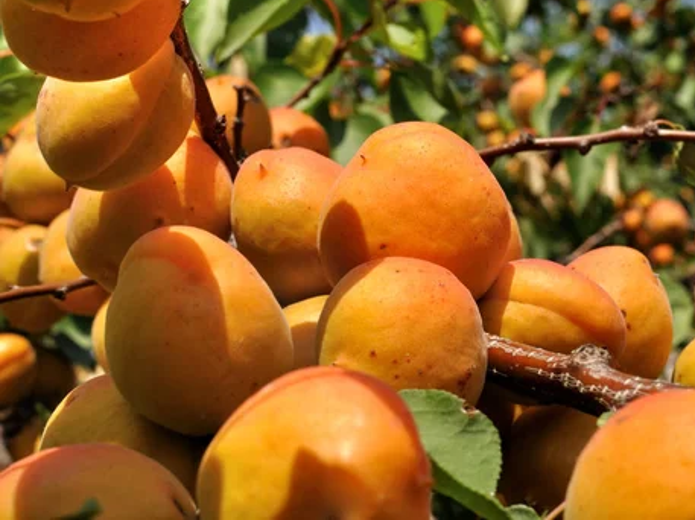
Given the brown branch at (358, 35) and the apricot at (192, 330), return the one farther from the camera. brown branch
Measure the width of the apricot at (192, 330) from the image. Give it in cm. 4.6
